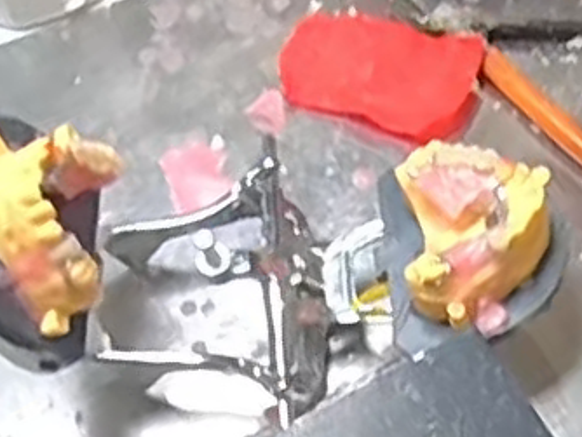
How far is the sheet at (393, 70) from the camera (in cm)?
41.7
